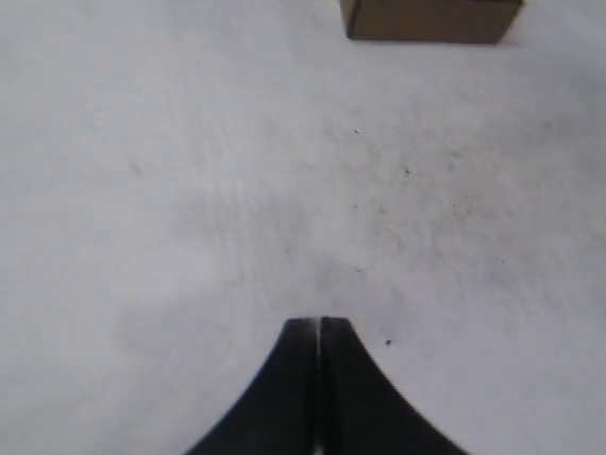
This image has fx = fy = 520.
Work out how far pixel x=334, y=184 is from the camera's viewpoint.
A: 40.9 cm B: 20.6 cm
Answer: A
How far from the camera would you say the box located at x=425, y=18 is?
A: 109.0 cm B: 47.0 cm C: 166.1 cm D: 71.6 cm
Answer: B
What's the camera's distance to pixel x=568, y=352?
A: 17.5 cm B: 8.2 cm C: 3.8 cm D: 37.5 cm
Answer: D
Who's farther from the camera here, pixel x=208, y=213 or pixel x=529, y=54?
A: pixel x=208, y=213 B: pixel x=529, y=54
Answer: B
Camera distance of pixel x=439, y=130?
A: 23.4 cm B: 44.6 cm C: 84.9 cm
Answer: B
